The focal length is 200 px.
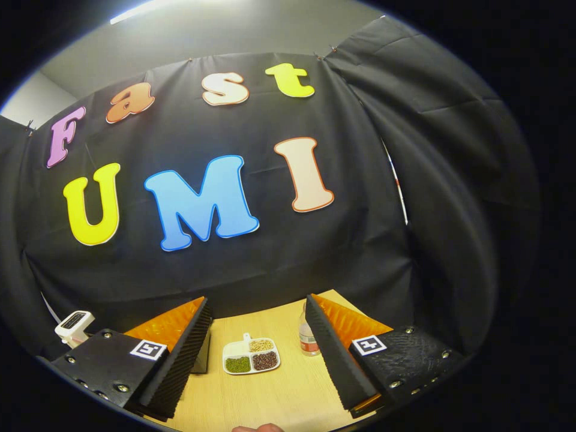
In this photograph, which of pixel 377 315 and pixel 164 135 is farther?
pixel 377 315

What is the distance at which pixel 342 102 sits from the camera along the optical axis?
703 millimetres

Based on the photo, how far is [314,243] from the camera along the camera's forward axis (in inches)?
27.65

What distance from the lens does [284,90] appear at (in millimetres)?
648

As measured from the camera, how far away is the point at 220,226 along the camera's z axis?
1.947ft

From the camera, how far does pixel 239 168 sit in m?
0.606

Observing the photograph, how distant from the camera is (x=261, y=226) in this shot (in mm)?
641

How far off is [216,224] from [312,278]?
1.419ft

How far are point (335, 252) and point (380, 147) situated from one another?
541 millimetres

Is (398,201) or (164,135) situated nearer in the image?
(164,135)

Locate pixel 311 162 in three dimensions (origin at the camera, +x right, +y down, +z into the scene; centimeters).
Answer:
(9.3, -22.2, 68.7)

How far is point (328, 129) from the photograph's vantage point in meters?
0.702

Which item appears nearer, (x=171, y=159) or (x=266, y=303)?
(x=171, y=159)

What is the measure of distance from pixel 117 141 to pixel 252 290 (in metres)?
0.817

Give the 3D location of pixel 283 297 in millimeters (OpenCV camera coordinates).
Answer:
(-6, 357, 681)

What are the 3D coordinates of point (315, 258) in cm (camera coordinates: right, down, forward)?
(11.0, 18.0, 71.0)

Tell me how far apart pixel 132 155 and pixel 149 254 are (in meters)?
0.403

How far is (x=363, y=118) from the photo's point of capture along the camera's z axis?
706 mm

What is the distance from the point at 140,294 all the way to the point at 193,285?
224 mm

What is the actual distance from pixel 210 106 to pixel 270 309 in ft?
2.967

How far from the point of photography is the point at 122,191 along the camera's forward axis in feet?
1.519
